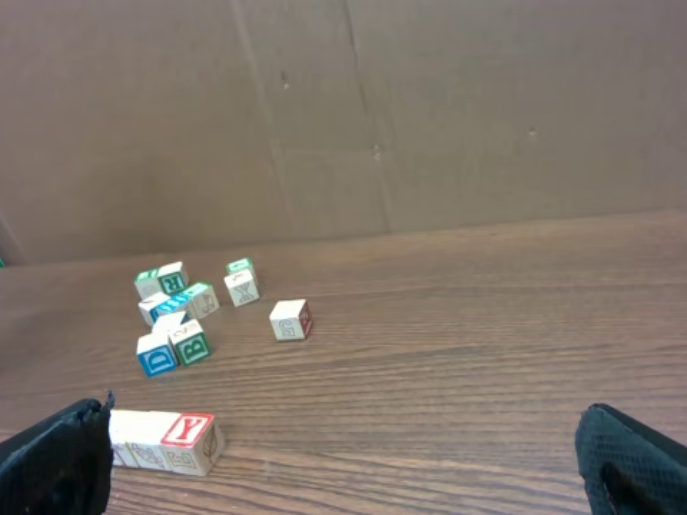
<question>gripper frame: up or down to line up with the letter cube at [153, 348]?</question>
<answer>For pointing at the letter cube at [153, 348], the required vertical shift in the tool frame is down.</answer>
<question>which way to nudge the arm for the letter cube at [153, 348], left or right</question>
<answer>Left, that's it.</answer>
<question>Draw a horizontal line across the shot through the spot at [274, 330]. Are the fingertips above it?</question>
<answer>No.</answer>
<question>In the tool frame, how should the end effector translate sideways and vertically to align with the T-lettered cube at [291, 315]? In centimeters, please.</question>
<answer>You'd move 6.5 cm to the left and 17.1 cm down.</answer>
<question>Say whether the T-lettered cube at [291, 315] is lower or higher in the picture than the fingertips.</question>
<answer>In the picture, the T-lettered cube at [291, 315] appears higher than the fingertips.</answer>
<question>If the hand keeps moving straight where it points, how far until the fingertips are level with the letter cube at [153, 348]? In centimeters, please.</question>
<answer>It's 30.0 cm.</answer>
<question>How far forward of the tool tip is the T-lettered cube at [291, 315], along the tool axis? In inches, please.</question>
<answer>12.5 in ahead.</answer>
